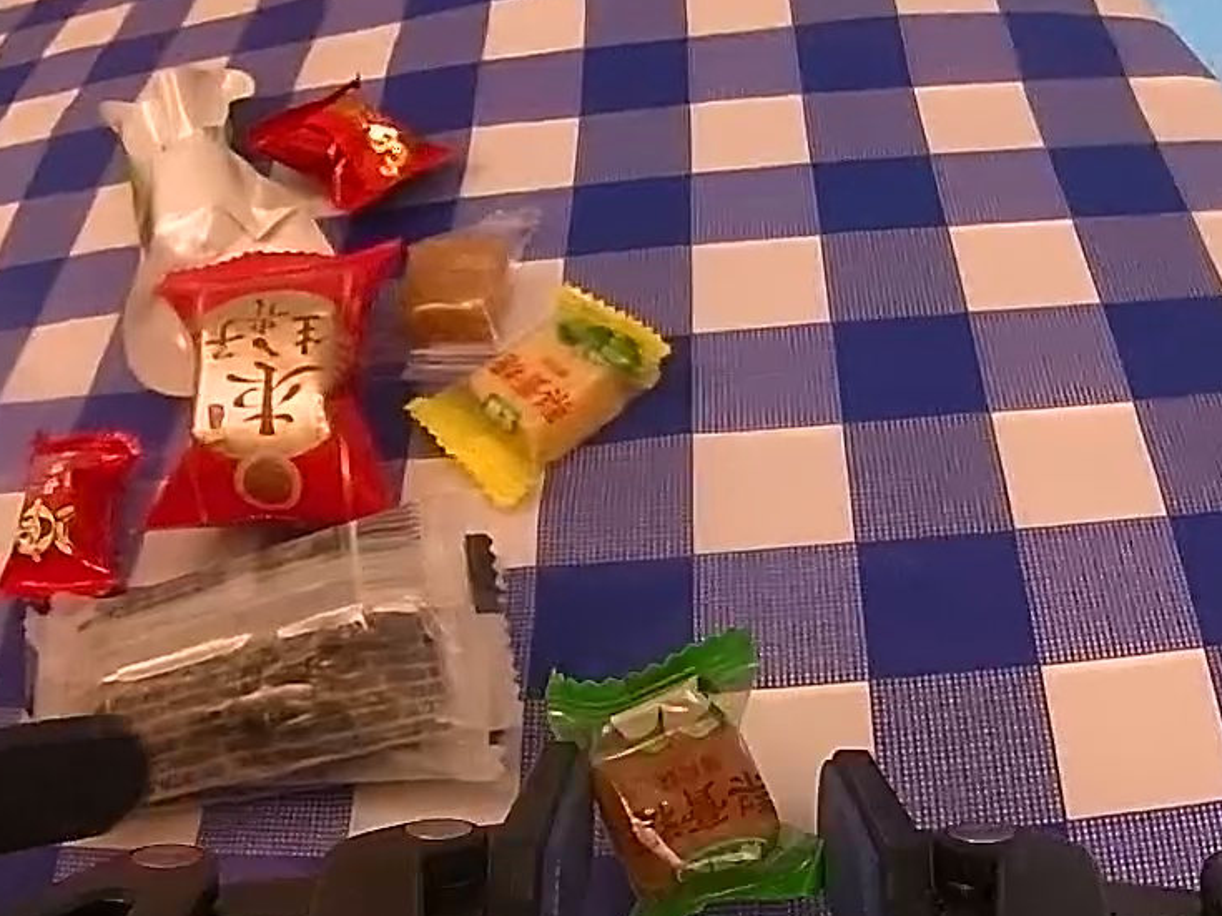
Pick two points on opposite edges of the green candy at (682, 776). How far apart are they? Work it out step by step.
Actual size ≈ 3.0 cm
Edges: (646, 667), (725, 905)
Size in pixels = √((725 - 646)² + (905 - 667)²) = 251 px
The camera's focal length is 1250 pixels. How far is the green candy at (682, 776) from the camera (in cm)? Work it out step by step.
Distance = focal length × actual size / size in pixels = 1250 × 3.0 / 251 = 14.9 cm
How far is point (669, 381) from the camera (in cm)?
24.2
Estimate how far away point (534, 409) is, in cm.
22.7
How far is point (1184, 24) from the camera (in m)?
0.715
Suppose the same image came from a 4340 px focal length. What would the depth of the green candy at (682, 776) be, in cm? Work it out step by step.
Distance = focal length × actual size / size in pixels = 4340 × 3.0 / 251 = 51.9 cm
